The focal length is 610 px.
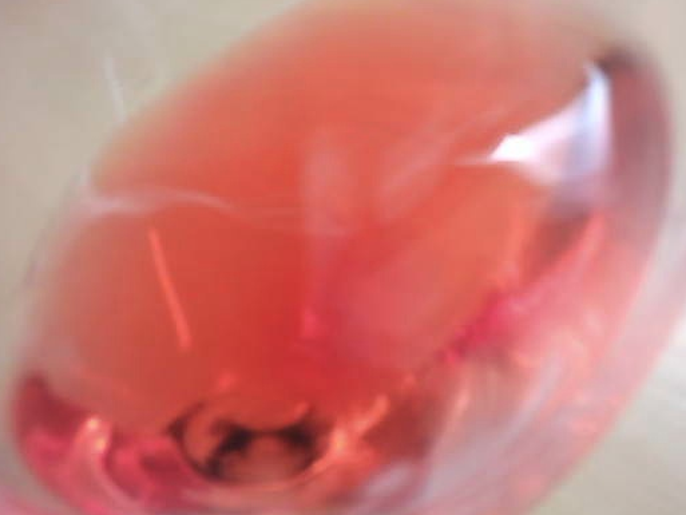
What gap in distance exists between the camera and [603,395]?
0.21 meters

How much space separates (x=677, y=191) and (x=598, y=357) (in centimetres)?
7.8

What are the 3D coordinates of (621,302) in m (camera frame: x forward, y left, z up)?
(0.220, -0.102, -0.017)

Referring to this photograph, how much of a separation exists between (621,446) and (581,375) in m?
0.03

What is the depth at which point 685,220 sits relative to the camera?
228mm

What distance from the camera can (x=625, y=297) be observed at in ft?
0.72

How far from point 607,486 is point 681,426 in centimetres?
3.1

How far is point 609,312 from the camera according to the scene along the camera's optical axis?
21.9 centimetres

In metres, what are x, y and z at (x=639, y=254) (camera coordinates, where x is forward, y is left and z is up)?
(0.226, -0.113, 0.001)

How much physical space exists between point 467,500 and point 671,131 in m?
0.17

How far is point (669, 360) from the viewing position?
0.21m

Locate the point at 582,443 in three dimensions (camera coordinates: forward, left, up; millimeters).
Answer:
(204, -81, -63)

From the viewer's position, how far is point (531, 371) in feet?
0.70

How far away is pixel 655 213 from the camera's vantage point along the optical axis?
23.3cm

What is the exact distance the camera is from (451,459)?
8.07 inches

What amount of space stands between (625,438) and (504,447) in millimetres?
40

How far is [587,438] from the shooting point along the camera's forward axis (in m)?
0.20

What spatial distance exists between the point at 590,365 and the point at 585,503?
0.150 ft
